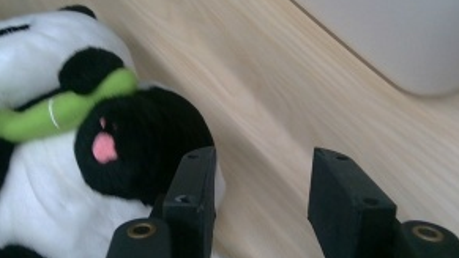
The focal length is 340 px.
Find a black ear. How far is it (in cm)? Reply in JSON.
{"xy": [93, 62], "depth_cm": 18.7}
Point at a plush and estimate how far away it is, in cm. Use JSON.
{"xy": [73, 136], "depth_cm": 17.9}
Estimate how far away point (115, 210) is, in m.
0.18
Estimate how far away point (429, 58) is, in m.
0.20
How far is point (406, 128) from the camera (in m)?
0.25
